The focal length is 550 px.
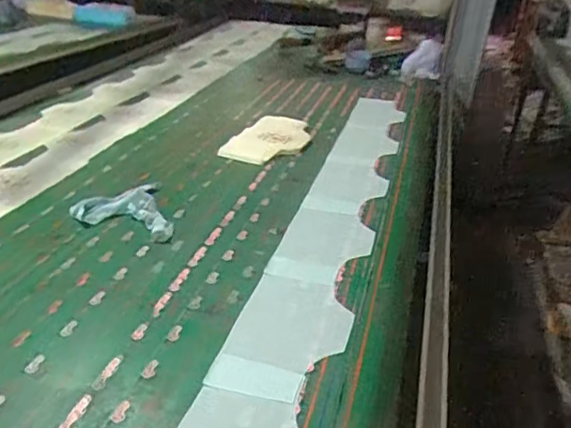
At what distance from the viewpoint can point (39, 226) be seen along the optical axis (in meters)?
1.10

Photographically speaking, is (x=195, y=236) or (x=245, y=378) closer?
(x=245, y=378)

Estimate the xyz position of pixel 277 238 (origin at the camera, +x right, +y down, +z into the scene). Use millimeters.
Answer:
(-16, 48, 1069)

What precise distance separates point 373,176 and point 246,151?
1.131ft

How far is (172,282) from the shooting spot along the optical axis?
93.2 centimetres

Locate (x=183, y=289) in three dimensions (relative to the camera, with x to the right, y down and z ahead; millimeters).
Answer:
(-170, 126, 914)

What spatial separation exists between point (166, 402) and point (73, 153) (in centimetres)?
88.6

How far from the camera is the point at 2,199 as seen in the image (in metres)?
1.17

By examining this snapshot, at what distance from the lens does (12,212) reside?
3.702ft

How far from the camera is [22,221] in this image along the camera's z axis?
1.10m

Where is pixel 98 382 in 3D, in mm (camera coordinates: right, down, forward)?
(-249, 224, 729)

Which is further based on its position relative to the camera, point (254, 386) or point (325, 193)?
point (325, 193)

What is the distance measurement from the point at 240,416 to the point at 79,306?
0.35 m

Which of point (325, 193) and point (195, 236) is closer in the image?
point (195, 236)

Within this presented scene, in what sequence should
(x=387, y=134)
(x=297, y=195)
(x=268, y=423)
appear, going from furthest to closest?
1. (x=387, y=134)
2. (x=297, y=195)
3. (x=268, y=423)

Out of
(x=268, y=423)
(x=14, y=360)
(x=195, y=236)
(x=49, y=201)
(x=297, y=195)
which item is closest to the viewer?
(x=268, y=423)

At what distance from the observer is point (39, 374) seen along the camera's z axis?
29.21 inches

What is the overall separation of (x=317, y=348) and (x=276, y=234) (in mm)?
328

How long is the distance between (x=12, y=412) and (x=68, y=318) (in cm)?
18.5

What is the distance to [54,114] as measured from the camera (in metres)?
1.69

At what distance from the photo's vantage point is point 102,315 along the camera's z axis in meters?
0.85

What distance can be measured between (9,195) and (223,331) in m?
0.66

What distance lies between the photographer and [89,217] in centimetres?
112.4
